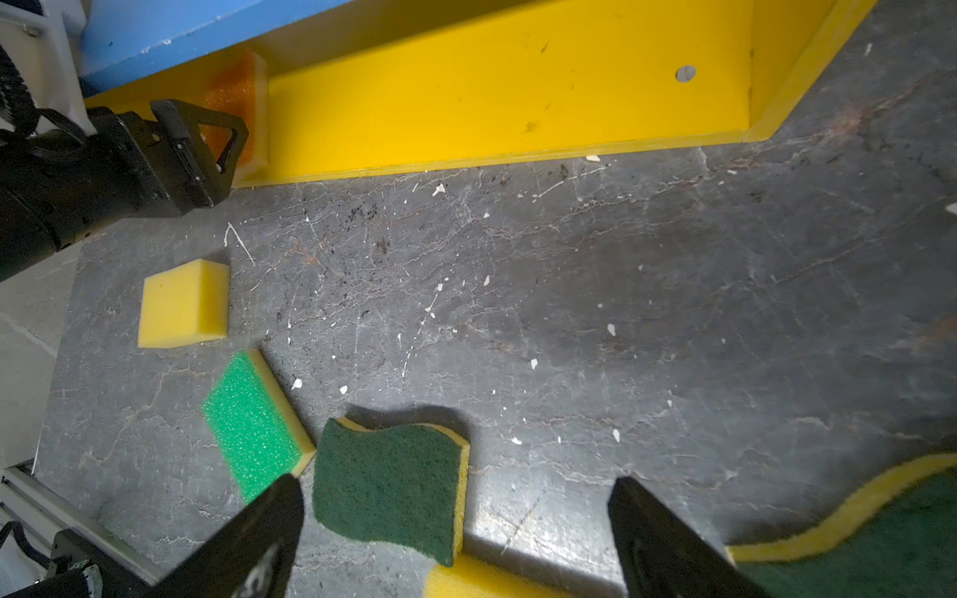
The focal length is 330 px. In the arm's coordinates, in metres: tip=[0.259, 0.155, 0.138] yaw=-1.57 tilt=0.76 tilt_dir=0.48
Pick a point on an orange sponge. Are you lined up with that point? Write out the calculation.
Orange sponge: at (233, 93)
Where the gripper would land if it went straight down: (536, 421)
Gap right in the image ≈ -0.278 m
Gap up in the image ≈ 0.285 m
Image right, in the arm's axes = (cos(yaw), sin(yaw)) = (cos(-1.57), sin(-1.57)) = (0.001, -1.000)
Image up, in the arm's axes = (-sin(yaw), cos(yaw)) = (1.000, 0.001)
Move = gap right * image right + gap up * image up = -0.278 * (0.001, -1.000) + 0.285 * (1.000, 0.001) = (0.285, 0.278) m
Goal = tip + move = (0.259, 0.155) + (0.285, 0.278) = (0.544, 0.433) m
Length of the move = sqrt(0.285^2 + 0.278^2) = 0.398 m
Lined up (within 0.02 m)? 0.398 >= 0.02, so no
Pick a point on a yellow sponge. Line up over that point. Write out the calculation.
Yellow sponge: at (183, 305)
Where the gripper would land if it went straight down: (536, 421)
Gap right in the image ≈ -0.331 m
Gap up in the image ≈ 0.089 m
Image right, in the arm's axes = (cos(yaw), sin(yaw)) = (cos(-1.57), sin(-1.57)) = (0.001, -1.000)
Image up, in the arm's axes = (-sin(yaw), cos(yaw)) = (1.000, 0.001)
Move = gap right * image right + gap up * image up = -0.331 * (0.001, -1.000) + 0.089 * (1.000, 0.001) = (0.089, 0.331) m
Goal = tip + move = (0.259, 0.155) + (0.089, 0.331) = (0.348, 0.486) m
Length of the move = sqrt(0.089^2 + 0.331^2) = 0.343 m
Already lined up (within 0.02 m)? 0.343 >= 0.02, so no
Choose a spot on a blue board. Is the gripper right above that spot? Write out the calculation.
Blue board: at (181, 31)
Where the gripper would land if it went straight down: (536, 421)
Gap right in the image ≈ -0.137 m
Gap up in the image ≈ 0.185 m
Image right, in the arm's axes = (cos(yaw), sin(yaw)) = (cos(-1.57), sin(-1.57)) = (0.001, -1.000)
Image up, in the arm's axes = (-sin(yaw), cos(yaw)) = (1.000, 0.001)
Move = gap right * image right + gap up * image up = -0.137 * (0.001, -1.000) + 0.185 * (1.000, 0.001) = (0.185, 0.137) m
Goal = tip + move = (0.259, 0.155) + (0.185, 0.137) = (0.444, 0.292) m
Length of the move = sqrt(0.185^2 + 0.137^2) = 0.230 m
Lined up (within 0.02 m)? 0.230 >= 0.02, so no
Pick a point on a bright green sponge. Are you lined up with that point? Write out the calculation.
Bright green sponge: at (253, 419)
Where the gripper would land if it went straight down: (536, 421)
Gap right in the image ≈ -0.231 m
Gap up in the image ≈ -0.007 m
Image right, in the arm's axes = (cos(yaw), sin(yaw)) = (cos(-1.57), sin(-1.57)) = (0.001, -1.000)
Image up, in the arm's axes = (-sin(yaw), cos(yaw)) = (1.000, 0.001)
Move = gap right * image right + gap up * image up = -0.231 * (0.001, -1.000) + (-0.007) * (1.000, 0.001) = (-0.007, 0.231) m
Goal = tip + move = (0.259, 0.155) + (-0.007, 0.231) = (0.252, 0.386) m
Length of the move = sqrt((-0.007)^2 + 0.231^2) = 0.231 m
Lined up (within 0.02 m)? 0.231 >= 0.02, so no
